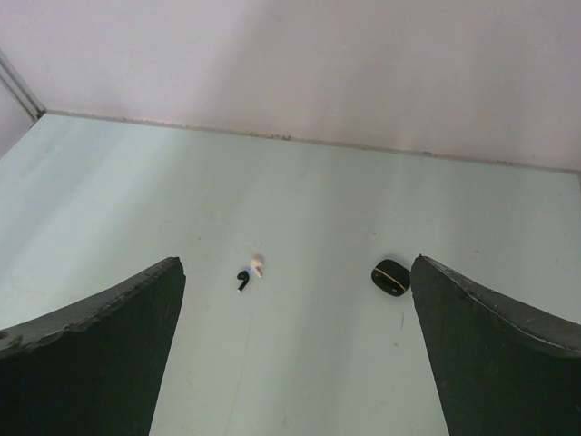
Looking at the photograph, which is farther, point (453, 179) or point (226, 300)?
point (453, 179)

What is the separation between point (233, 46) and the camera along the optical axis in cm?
65.0

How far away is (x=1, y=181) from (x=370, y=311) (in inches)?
30.10

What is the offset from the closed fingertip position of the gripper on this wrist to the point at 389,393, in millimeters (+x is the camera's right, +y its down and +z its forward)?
(117, 194, 315)

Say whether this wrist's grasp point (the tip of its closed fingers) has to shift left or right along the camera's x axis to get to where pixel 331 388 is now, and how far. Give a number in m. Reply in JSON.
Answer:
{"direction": "right", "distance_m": 0.048}

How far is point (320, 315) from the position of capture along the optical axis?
0.535 metres

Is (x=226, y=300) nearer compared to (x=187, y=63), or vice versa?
(x=226, y=300)

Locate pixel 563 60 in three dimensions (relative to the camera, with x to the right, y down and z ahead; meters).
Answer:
(0.367, -0.212, 0.513)

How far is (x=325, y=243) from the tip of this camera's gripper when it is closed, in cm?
45.8

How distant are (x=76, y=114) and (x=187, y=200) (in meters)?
0.423

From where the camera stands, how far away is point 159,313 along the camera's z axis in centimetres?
12.4

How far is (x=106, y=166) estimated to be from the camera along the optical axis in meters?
0.778

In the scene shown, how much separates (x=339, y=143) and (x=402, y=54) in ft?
0.679

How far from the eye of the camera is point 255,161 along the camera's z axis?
2.408ft

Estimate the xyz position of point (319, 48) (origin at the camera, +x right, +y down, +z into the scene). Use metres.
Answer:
(0.045, -0.264, 0.608)

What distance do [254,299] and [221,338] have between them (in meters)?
0.070

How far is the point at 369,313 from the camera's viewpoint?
527mm

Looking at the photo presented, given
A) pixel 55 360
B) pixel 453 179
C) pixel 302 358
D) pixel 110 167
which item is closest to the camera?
pixel 55 360

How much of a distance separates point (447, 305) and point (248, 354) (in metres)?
0.441

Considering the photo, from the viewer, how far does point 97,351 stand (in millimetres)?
87

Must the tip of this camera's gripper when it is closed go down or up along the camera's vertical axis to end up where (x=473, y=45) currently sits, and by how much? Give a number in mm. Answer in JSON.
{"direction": "up", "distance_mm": 257}

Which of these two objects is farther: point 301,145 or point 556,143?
point 301,145

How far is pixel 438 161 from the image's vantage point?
67.8 centimetres

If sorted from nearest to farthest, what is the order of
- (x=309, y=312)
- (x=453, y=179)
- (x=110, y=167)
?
(x=309, y=312)
(x=453, y=179)
(x=110, y=167)

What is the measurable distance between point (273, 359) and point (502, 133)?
1.636ft

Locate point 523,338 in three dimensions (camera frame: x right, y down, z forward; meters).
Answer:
(0.046, 0.024, 0.075)

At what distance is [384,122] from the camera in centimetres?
67.4
